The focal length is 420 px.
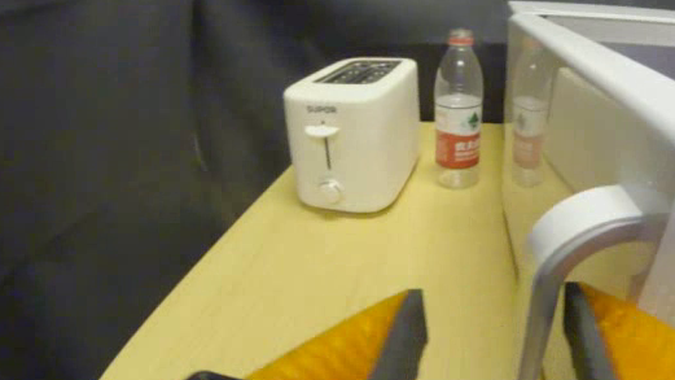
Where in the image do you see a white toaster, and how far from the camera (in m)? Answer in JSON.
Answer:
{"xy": [351, 131], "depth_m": 0.477}

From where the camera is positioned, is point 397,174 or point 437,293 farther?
point 397,174

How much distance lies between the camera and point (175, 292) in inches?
17.25

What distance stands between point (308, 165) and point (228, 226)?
0.574 m

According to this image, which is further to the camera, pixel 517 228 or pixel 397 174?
pixel 397 174

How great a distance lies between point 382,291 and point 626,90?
1.103ft

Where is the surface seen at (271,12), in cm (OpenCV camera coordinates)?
(-16.2, -40.0, 79.5)

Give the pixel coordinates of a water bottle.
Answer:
(457,109)

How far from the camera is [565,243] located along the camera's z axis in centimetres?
12.8

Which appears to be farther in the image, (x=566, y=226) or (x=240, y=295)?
(x=240, y=295)

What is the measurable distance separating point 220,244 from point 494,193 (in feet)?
1.232

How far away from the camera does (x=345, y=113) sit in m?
0.466

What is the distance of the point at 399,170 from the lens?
56.4 centimetres

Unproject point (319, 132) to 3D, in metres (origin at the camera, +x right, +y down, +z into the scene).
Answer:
(-0.022, -0.073, 0.482)

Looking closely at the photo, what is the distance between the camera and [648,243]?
0.365 feet

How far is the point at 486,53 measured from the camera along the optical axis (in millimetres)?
716

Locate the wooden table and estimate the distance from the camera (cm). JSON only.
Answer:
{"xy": [310, 267], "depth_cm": 46.3}

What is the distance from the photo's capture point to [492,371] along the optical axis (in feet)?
0.984

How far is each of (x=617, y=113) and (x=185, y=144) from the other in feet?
2.865

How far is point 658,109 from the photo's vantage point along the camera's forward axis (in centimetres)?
10.4
